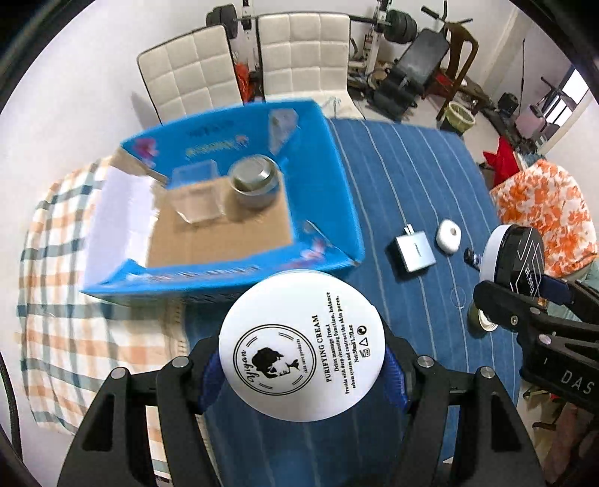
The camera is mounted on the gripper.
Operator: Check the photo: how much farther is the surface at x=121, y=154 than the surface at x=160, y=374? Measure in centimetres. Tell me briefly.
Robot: It's 20.0 cm deeper.
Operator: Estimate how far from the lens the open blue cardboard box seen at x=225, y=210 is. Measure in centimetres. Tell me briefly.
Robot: Estimated at 33.9 cm.
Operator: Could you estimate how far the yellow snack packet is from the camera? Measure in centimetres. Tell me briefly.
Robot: I don't see a yellow snack packet.
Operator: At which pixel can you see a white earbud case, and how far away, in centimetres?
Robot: x=448, y=236, 31.6 cm
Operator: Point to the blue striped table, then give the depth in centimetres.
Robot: x=412, y=180, 36.8 cm
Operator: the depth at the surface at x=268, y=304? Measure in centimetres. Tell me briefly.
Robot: Maybe 8.4 cm.
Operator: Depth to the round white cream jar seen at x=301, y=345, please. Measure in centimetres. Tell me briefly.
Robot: Looks like 8.2 cm.
